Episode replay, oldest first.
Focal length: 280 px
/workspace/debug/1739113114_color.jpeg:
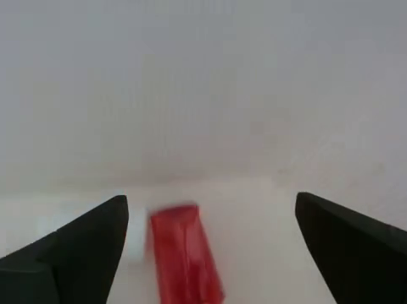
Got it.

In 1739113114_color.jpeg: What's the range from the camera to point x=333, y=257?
8.7 cm
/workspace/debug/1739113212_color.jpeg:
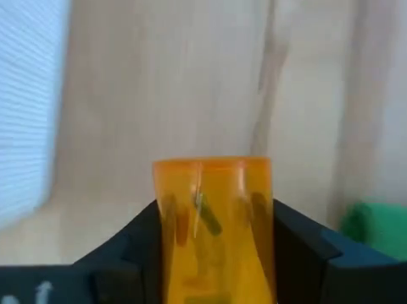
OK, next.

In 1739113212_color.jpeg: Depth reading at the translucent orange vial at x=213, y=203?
7.4 cm
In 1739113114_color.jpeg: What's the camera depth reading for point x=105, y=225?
8.2 cm
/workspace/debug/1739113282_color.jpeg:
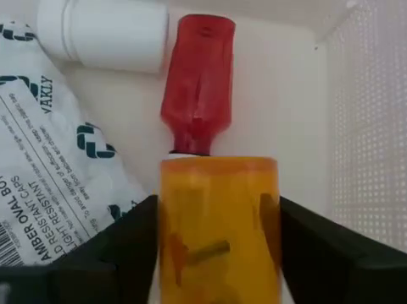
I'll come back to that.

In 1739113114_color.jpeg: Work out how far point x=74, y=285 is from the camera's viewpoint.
6.4 cm
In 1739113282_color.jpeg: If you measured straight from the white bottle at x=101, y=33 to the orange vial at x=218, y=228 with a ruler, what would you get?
12.6 cm
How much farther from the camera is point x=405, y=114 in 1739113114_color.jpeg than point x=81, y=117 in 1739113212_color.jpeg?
12.9 cm
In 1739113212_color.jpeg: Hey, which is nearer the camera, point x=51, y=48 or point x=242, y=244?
point x=242, y=244
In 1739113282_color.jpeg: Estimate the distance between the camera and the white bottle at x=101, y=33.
14.8 cm
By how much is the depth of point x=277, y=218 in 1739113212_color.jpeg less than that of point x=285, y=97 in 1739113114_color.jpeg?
19.6 cm
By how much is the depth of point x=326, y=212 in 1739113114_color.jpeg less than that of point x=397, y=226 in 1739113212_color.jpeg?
5.6 cm
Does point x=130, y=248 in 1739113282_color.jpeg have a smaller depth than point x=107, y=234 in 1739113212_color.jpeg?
yes
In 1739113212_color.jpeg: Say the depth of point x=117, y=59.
15.9 cm
